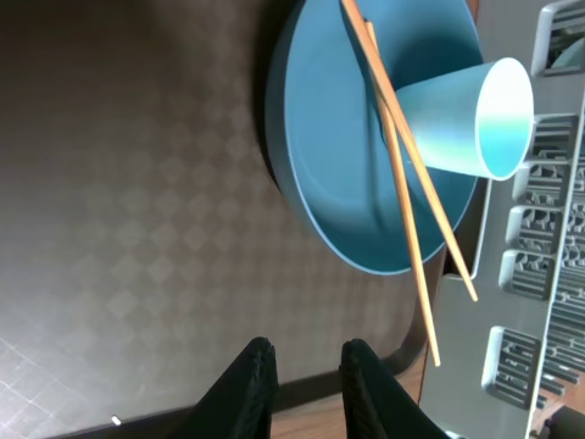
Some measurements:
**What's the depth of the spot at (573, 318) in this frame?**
The spot at (573, 318) sits about 51.7 centimetres away.

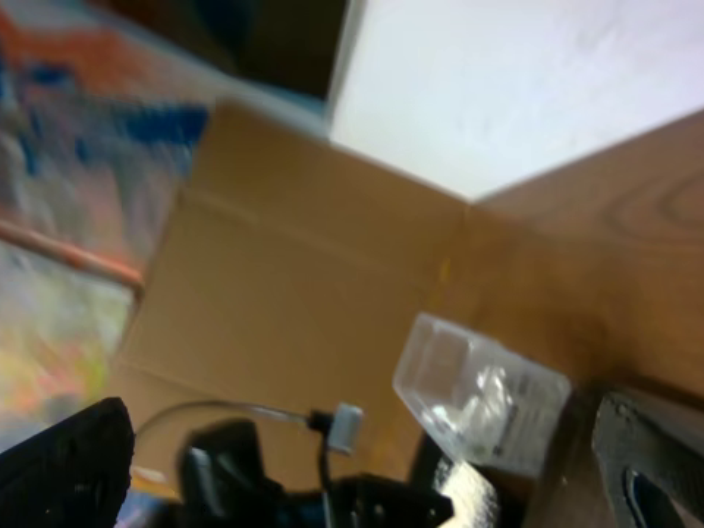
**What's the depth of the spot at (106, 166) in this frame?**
The spot at (106, 166) sits about 98.0 centimetres away.

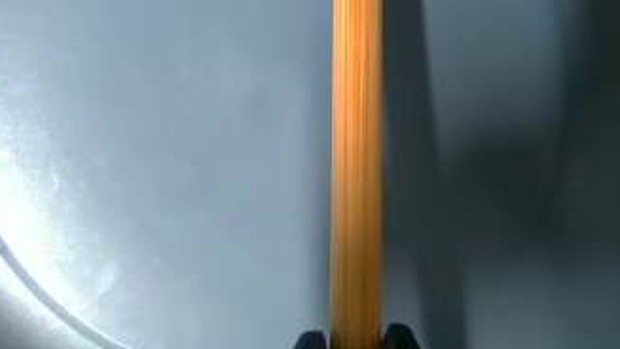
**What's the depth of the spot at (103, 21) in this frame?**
The spot at (103, 21) sits about 11.2 centimetres away.

